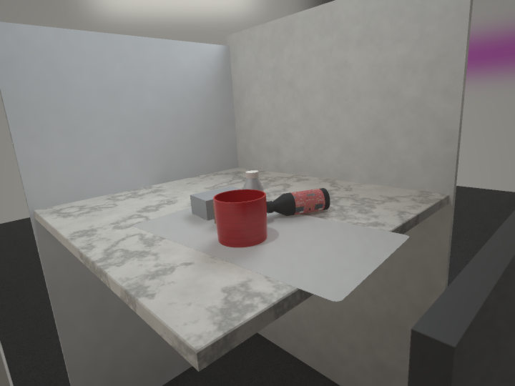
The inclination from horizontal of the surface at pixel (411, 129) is 90 degrees.
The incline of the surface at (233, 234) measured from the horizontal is 88 degrees.
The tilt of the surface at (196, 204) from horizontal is 90 degrees.
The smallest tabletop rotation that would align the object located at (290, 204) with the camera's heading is 73 degrees.
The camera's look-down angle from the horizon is 14 degrees.
